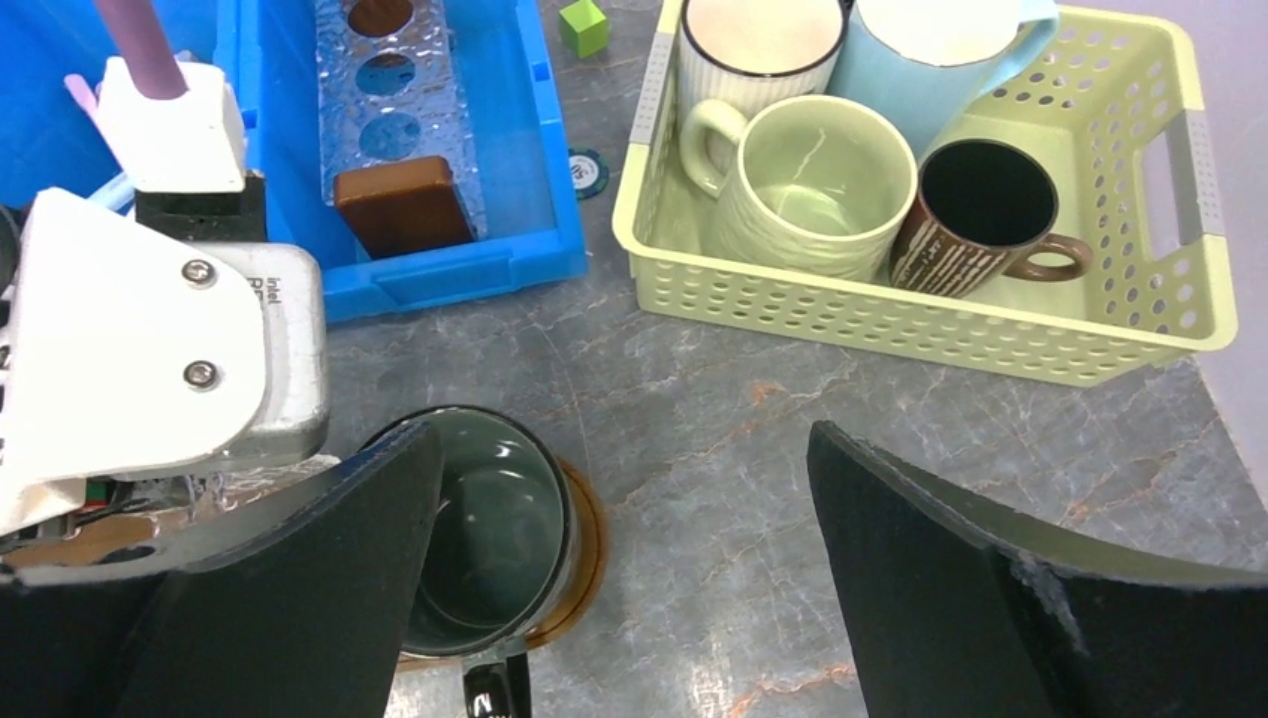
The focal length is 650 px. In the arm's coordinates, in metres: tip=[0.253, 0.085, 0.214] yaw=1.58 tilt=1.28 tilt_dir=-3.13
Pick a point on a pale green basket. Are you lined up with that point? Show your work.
Pale green basket: at (1107, 93)
Going straight down, the gripper lands at: (633, 541)
Gap right in the picture ≈ 0.297 m
Gap up in the picture ≈ 0.265 m
Picture right, in the arm's axes = (cos(yaw), sin(yaw)) = (cos(1.58), sin(1.58)) = (-0.009, 1.000)
Picture up, in the arm's axes = (-sin(yaw), cos(yaw)) = (-1.000, -0.009)
Move = gap right × picture right + gap up × picture up = 0.297 × (-0.009, 1.000) + 0.265 × (-1.000, -0.009) = (-0.268, 0.295) m
Target = tip + move = (0.253, 0.085) + (-0.268, 0.295) = (-0.015, 0.380) m
Distance to move = √((-0.268)² + 0.295²) = 0.399 m
Lined up (within 0.02 m)? 0.399 ≥ 0.02, so no
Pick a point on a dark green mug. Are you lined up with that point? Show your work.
Dark green mug: at (500, 561)
Going straight down, the gripper lands at: (633, 541)
Gap right in the picture ≈ -0.063 m
Gap up in the picture ≈ -0.013 m
Picture right, in the arm's axes = (cos(yaw), sin(yaw)) = (cos(1.58), sin(1.58)) = (-0.009, 1.000)
Picture up, in the arm's axes = (-sin(yaw), cos(yaw)) = (-1.000, -0.009)
Move = gap right × picture right + gap up × picture up = -0.063 × (-0.009, 1.000) + (-0.013) × (-1.000, -0.009) = (0.014, -0.063) m
Target = tip + move = (0.253, 0.085) + (0.014, -0.063) = (0.267, 0.022) m
Distance to move = √(0.014² + (-0.063)²) = 0.065 m
Lined up (within 0.02 m)? 0.065 ≥ 0.02, so no
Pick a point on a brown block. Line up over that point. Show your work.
Brown block: at (398, 202)
Going straight down, the gripper lands at: (633, 541)
Gap right in the picture ≈ -0.119 m
Gap up in the picture ≈ 0.158 m
Picture right, in the arm's axes = (cos(yaw), sin(yaw)) = (cos(1.58), sin(1.58)) = (-0.009, 1.000)
Picture up, in the arm's axes = (-sin(yaw), cos(yaw)) = (-1.000, -0.009)
Move = gap right × picture right + gap up × picture up = -0.119 × (-0.009, 1.000) + 0.158 × (-1.000, -0.009) = (-0.157, -0.120) m
Target = tip + move = (0.253, 0.085) + (-0.157, -0.120) = (0.096, -0.035) m
Distance to move = √((-0.157)² + (-0.120)²) = 0.198 m
Lined up already (within 0.02 m)? 0.198 ≥ 0.02, so no
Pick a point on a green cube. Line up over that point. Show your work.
Green cube: at (592, 41)
Going straight down, the gripper lands at: (633, 541)
Gap right in the picture ≈ -0.028 m
Gap up in the picture ≈ 0.338 m
Picture right, in the arm's axes = (cos(yaw), sin(yaw)) = (cos(1.58), sin(1.58)) = (-0.009, 1.000)
Picture up, in the arm's axes = (-sin(yaw), cos(yaw)) = (-1.000, -0.009)
Move = gap right × picture right + gap up × picture up = -0.028 × (-0.009, 1.000) + 0.338 × (-1.000, -0.009) = (-0.338, -0.031) m
Target = tip + move = (0.253, 0.085) + (-0.338, -0.031) = (-0.085, 0.054) m
Distance to move = √((-0.338)² + (-0.031)²) = 0.339 m
Lined up already (within 0.02 m)? 0.339 ≥ 0.02, so no
